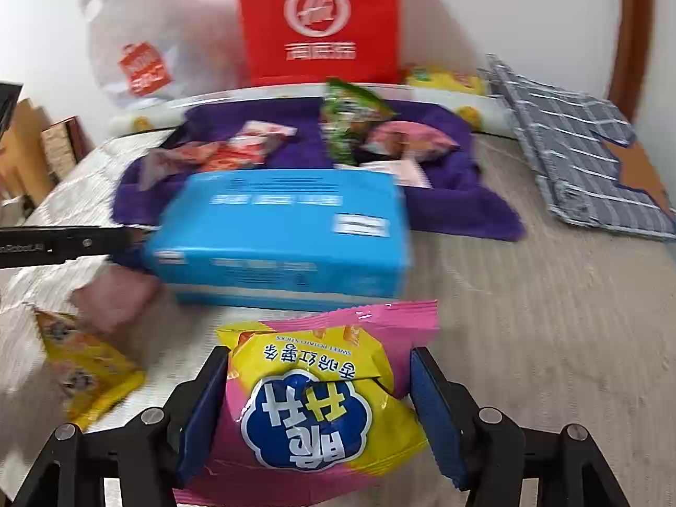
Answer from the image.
The true width of the blue pack is 9.3 cm.
Between the blue pack and the red paper bag, the nearer to the camera turns out to be the blue pack.
